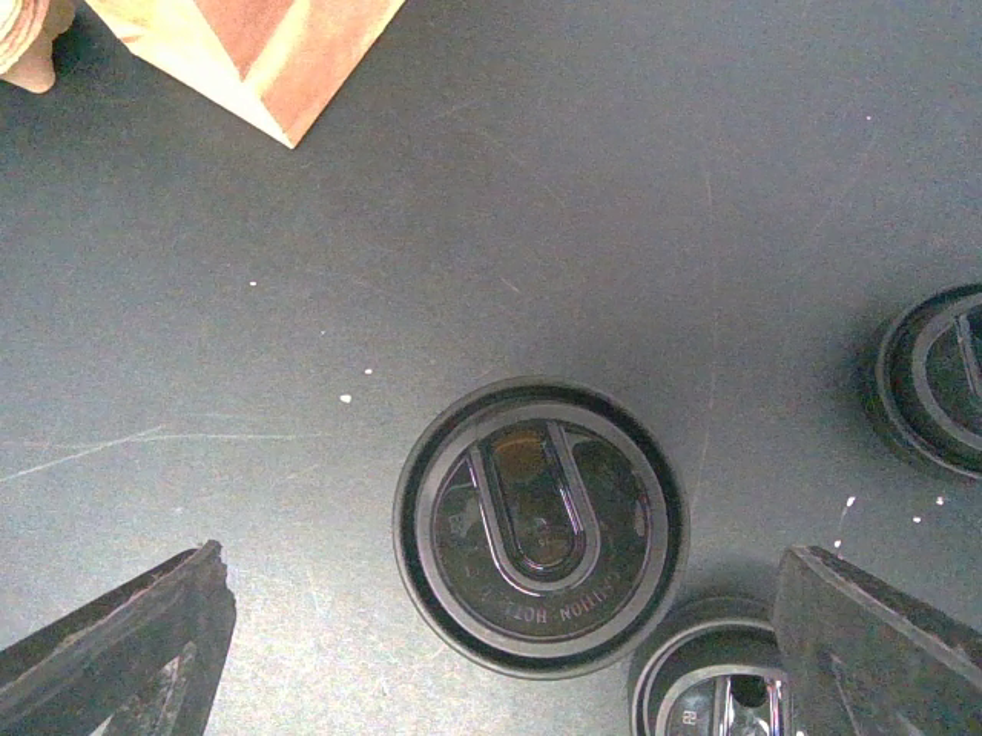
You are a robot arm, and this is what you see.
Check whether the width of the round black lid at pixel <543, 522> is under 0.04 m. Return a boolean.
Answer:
False
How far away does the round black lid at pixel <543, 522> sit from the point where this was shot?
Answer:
0.173 m
